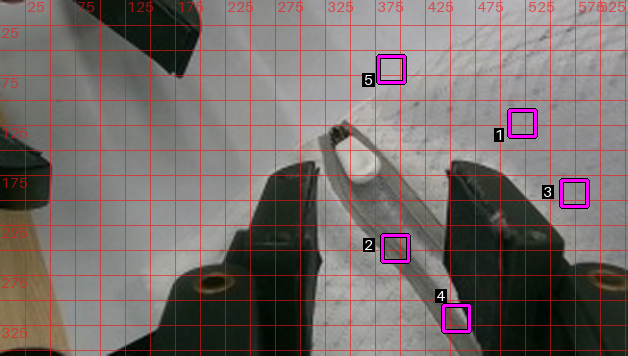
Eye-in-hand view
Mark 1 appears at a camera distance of 14.9 cm.
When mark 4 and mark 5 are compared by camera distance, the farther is mark 5.
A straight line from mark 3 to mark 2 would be 5.6 cm long.
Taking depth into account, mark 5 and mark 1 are 5.6 cm apart.
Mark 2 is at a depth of 15.1 cm.
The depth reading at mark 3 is 14.1 cm.
